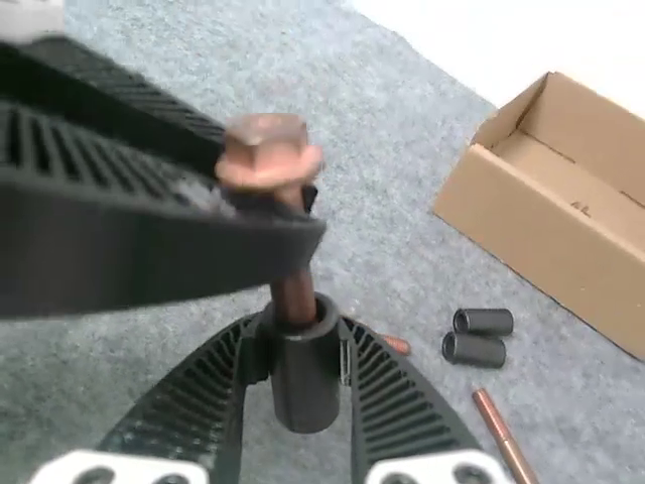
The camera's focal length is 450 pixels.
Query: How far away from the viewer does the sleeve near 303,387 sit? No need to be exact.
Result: 12cm
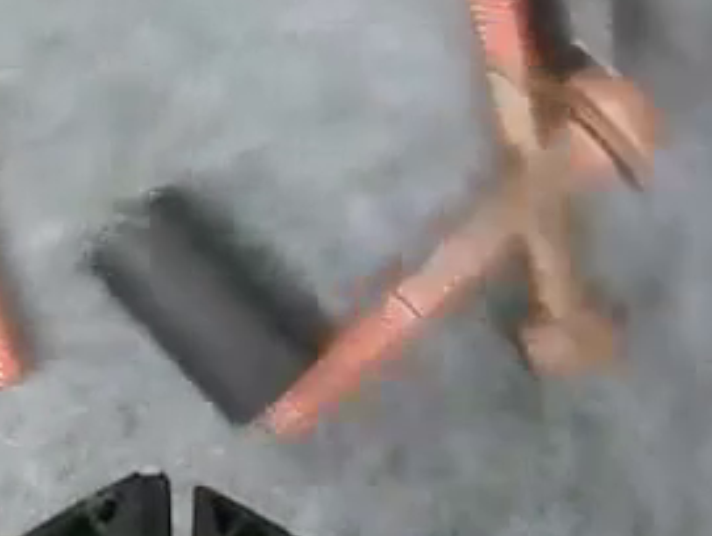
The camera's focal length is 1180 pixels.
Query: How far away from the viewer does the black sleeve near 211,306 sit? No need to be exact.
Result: 17cm
